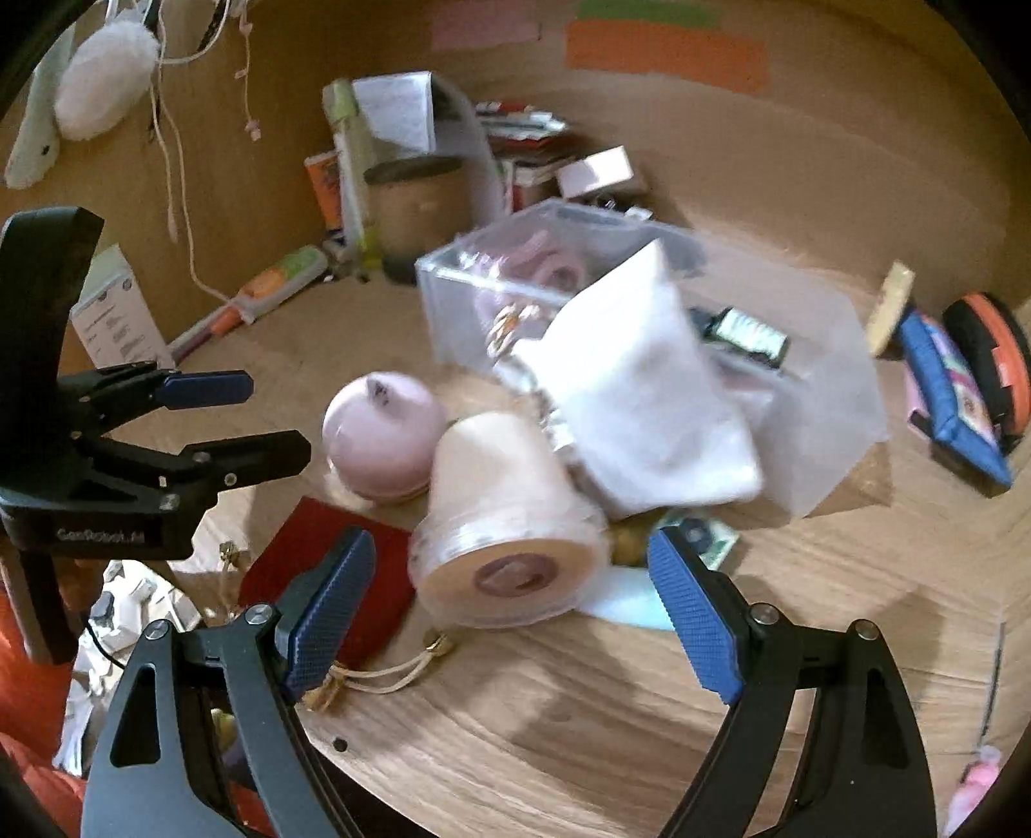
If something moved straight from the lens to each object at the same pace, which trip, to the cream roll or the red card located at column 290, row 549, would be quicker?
the cream roll

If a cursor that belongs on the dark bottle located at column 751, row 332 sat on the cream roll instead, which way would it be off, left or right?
left

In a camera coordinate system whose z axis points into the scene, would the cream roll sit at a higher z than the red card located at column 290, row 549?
no

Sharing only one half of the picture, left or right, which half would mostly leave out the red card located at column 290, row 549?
right

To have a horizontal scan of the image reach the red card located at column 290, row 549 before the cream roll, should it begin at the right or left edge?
left

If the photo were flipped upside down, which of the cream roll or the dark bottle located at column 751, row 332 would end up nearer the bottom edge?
the dark bottle

